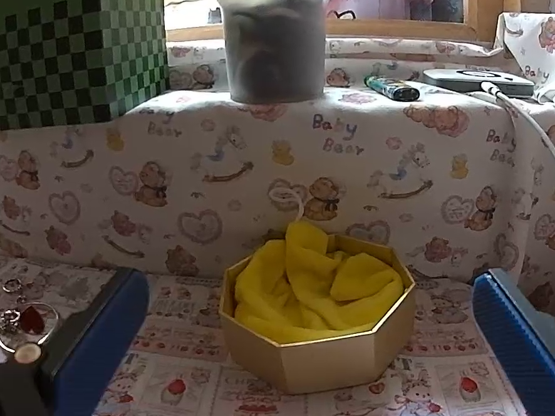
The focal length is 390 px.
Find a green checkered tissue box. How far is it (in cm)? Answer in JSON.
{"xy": [58, 37], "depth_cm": 21.9}
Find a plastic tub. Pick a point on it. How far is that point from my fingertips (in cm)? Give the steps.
Where the fingertips would meet: at (315, 265), depth ≈ 12.9 cm
Plastic tub: at (270, 4), depth ≈ 25.5 cm
Forward = object depth - fingertip depth = 25.5 - 12.9 = 12.6 cm
Right of the fingertips ≈ -3.0 cm
Down from the fingertips ≈ -14.6 cm
Distance = √(forward² + right² + down²) = √(12.6² + (-3.0)² + (-14.6)²) = 19.5 cm
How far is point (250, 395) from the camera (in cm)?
18.7
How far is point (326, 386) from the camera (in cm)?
18.6
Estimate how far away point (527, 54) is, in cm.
32.1
